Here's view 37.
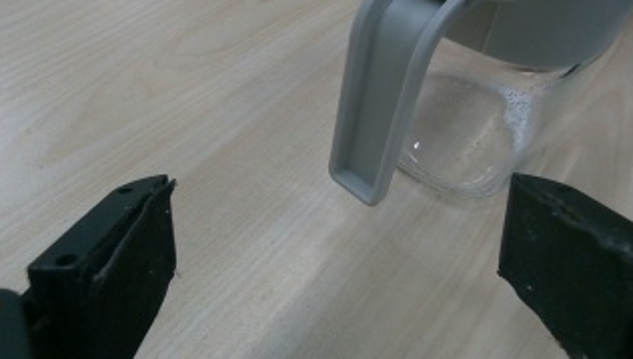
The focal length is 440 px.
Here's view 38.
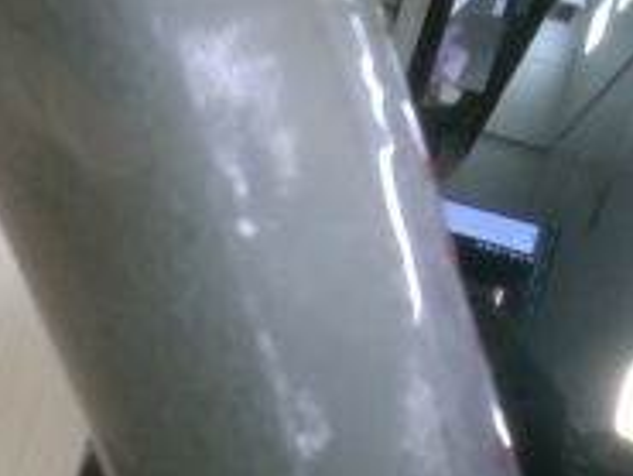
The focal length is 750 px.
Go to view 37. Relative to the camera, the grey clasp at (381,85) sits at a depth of 12.5 cm.
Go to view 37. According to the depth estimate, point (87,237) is 7.0 cm from the camera.
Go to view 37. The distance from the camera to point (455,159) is 19.5 cm.
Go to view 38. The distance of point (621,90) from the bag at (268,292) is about 425.1 cm.
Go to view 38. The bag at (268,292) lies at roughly 5.6 cm from the camera.
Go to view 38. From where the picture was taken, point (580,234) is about 379.7 cm away.
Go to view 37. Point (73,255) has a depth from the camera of 6.5 cm.
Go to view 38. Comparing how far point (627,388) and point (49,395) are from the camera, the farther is point (627,388).
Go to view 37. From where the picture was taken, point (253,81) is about 22.5 cm away.
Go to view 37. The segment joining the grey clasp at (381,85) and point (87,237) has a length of 8.6 cm.
